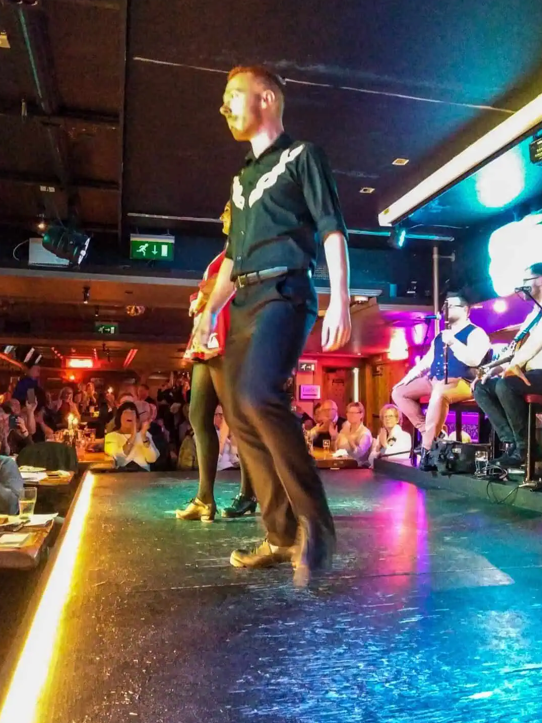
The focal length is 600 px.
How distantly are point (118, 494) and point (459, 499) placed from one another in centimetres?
190

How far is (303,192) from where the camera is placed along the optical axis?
62.3 inches

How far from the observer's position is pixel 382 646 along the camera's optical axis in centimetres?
117

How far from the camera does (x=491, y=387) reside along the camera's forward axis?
3.89m

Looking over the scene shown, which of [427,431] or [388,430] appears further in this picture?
[388,430]

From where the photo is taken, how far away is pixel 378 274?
8.46 meters

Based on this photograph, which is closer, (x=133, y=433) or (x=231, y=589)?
(x=231, y=589)

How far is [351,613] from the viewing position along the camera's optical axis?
53.3 inches

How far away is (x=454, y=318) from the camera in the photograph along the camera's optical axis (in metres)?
5.12

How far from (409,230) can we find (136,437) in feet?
13.9

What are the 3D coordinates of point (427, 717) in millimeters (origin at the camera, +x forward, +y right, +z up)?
(894, 230, -521)

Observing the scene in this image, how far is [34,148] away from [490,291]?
17.1 feet

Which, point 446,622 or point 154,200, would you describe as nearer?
point 446,622

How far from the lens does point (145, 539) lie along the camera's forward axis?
2139mm

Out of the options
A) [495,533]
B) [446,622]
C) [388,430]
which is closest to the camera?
[446,622]

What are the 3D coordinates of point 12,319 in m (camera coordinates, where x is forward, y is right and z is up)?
(13.66, -5.77, 0.95)

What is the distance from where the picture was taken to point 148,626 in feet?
4.22

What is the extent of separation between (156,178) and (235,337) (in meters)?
4.91

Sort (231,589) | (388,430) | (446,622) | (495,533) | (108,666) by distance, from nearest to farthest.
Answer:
(108,666)
(446,622)
(231,589)
(495,533)
(388,430)

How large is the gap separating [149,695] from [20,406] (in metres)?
7.44

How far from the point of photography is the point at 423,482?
165 inches

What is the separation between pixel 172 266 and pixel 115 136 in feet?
9.15

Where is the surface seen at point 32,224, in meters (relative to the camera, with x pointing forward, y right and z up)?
(7.61, -2.99, 1.72)
